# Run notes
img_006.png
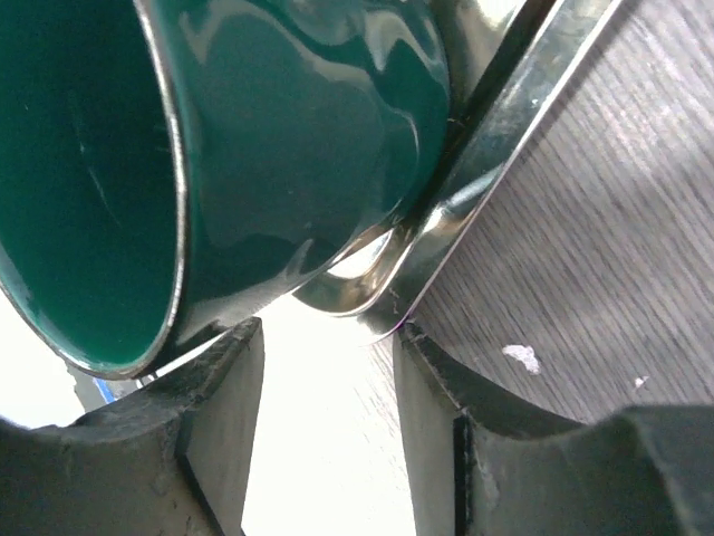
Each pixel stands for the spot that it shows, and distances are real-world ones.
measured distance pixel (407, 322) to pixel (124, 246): 3.3 in
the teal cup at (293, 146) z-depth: 2.6 in
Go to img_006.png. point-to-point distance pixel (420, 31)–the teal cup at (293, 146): 1.8 in
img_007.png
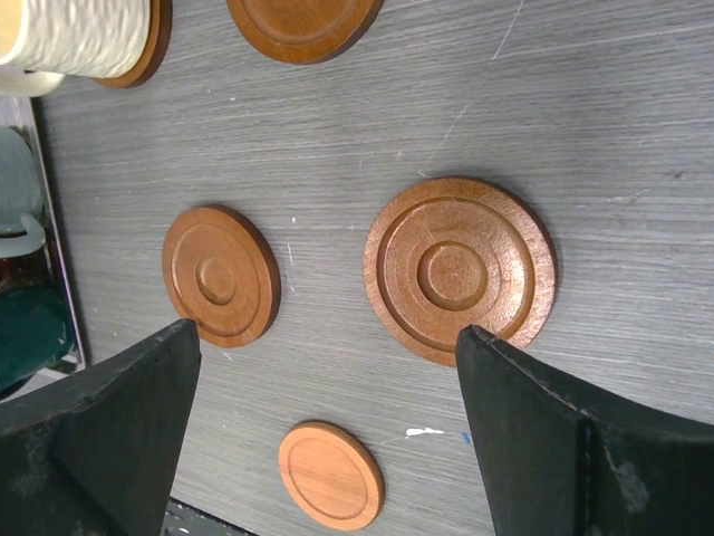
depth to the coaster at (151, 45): 13.0 in
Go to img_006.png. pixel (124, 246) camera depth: 4.2 in
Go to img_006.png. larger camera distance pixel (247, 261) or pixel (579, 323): pixel (579, 323)
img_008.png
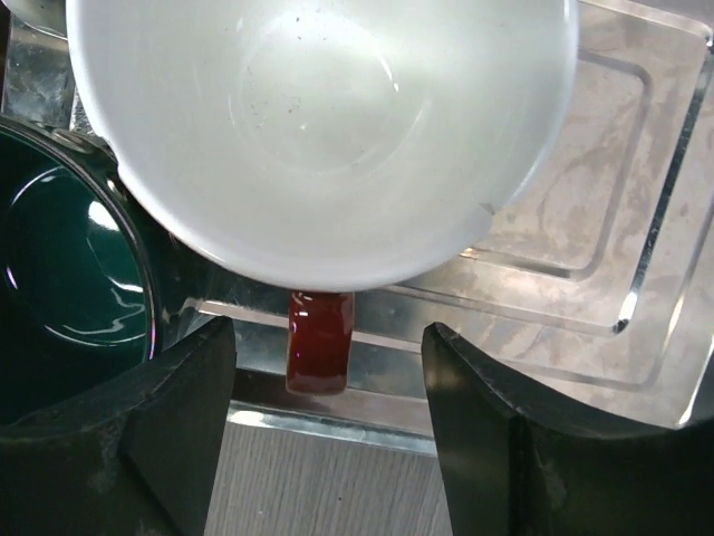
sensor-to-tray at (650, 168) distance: 8.1 in
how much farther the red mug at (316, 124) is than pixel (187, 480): 3.2 in
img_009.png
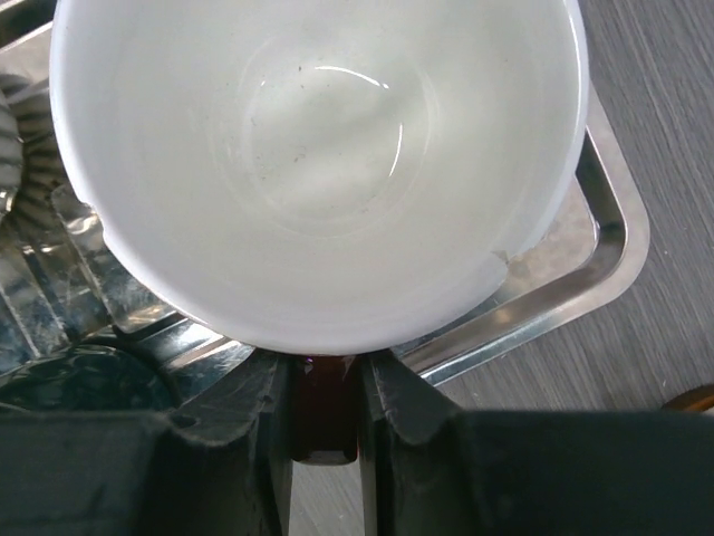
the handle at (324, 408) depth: 4.5 in
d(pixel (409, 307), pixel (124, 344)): 7.3 in
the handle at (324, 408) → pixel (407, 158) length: 3.4 in
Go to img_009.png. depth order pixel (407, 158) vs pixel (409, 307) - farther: pixel (407, 158)
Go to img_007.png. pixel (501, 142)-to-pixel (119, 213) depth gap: 6.1 in
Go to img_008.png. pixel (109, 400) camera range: 3.3 in
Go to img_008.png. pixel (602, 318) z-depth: 8.4 in
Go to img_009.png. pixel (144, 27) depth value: 4.3 in
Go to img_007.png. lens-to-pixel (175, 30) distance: 13.0 in
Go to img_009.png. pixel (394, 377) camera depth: 3.8 in
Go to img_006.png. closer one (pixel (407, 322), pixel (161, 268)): pixel (161, 268)
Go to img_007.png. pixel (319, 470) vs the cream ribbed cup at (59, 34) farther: pixel (319, 470)
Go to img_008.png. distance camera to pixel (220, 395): 5.2 in
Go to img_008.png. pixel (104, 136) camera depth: 4.0 in
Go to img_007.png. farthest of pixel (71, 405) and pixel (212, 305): pixel (212, 305)
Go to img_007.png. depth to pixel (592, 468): 2.9 in
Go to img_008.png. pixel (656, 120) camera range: 7.9 in
